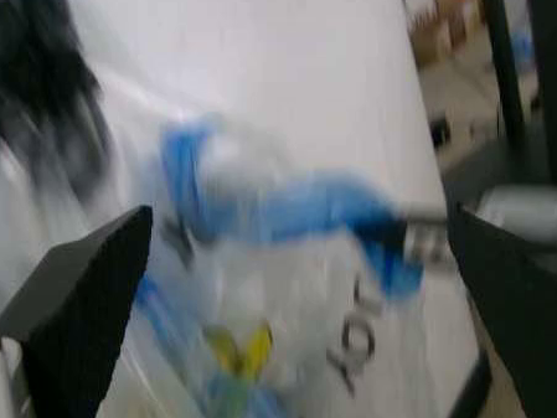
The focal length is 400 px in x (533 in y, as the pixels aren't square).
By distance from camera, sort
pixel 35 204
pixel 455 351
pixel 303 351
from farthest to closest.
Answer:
pixel 455 351 → pixel 303 351 → pixel 35 204

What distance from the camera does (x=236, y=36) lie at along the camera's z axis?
1.337ft

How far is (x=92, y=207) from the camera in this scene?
0.939ft

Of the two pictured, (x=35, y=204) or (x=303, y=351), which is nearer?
(x=35, y=204)

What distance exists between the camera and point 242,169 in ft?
1.19

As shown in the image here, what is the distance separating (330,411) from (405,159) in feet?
1.02

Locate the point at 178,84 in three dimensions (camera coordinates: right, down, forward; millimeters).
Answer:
(-90, -84, 363)

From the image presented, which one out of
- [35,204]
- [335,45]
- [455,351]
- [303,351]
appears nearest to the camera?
[35,204]

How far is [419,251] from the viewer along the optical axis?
0.718ft

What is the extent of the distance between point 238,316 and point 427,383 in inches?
14.91

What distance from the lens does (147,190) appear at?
12.23 inches

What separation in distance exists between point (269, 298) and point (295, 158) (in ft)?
0.45

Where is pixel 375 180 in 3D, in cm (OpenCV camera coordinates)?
(13.0, -2.8, 54.1)

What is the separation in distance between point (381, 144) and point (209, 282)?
1.030 ft

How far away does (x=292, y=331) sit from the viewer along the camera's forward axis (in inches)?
14.69

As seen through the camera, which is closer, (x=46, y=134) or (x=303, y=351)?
(x=46, y=134)

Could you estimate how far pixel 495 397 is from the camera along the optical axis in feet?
2.30

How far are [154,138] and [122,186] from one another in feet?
0.13

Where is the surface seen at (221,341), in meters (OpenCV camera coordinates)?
(-0.047, 0.084, 0.336)

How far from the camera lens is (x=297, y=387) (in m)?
0.37

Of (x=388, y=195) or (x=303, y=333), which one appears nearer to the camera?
(x=303, y=333)

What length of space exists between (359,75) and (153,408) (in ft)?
1.28

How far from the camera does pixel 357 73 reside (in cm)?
52.8
